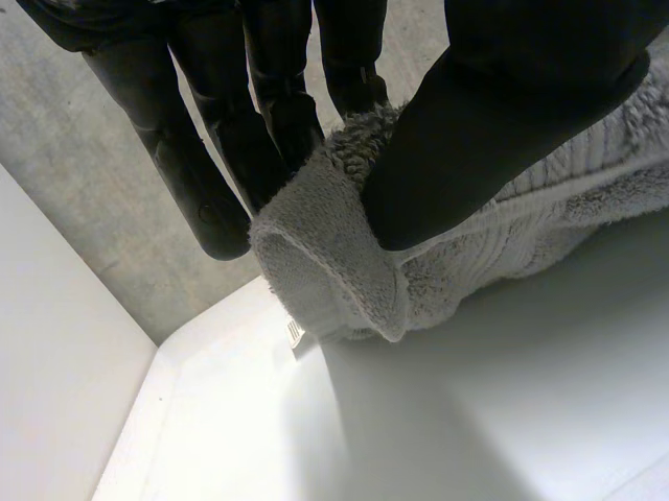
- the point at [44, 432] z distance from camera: 35.2 centimetres.
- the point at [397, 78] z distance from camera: 63.4 centimetres.
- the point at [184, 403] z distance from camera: 40.9 centimetres.
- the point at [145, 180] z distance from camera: 59.2 centimetres.
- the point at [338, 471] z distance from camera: 22.7 centimetres.
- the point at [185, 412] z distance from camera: 39.0 centimetres.
